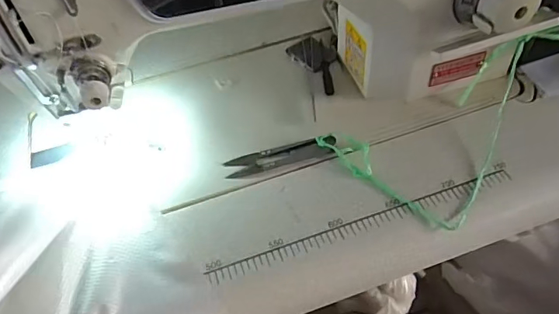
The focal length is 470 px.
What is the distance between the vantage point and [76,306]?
1.088ft

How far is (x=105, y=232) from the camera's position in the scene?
364mm

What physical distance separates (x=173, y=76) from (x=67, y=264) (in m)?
0.225

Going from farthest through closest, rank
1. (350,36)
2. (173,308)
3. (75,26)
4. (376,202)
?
(350,36) → (376,202) → (173,308) → (75,26)

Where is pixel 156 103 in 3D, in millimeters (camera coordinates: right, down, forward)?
(-122, -53, 464)

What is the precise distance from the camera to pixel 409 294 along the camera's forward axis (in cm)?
51.3

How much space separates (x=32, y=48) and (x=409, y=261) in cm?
30.4

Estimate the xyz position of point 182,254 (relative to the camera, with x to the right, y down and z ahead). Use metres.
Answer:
(-0.074, 0.074, 0.353)

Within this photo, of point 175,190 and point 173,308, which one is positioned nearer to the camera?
point 173,308

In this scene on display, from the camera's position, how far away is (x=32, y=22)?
28.7cm

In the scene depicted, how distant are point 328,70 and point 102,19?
0.236 m

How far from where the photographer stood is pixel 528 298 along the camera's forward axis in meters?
0.816

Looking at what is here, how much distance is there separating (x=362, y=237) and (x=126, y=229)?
0.605 ft

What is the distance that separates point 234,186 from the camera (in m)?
0.392

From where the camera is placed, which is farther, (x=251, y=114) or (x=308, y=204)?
(x=251, y=114)

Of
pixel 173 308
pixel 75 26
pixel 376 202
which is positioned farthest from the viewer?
pixel 376 202

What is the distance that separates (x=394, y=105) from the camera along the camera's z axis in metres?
0.437

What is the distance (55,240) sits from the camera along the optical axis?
35.5cm

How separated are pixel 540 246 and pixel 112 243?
0.745 m

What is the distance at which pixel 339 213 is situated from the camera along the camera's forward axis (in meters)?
0.369

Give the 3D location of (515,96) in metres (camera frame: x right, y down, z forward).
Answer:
(0.217, -0.056, 0.431)

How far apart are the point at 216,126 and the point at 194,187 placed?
7.2 centimetres

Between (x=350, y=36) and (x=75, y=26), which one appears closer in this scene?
(x=75, y=26)
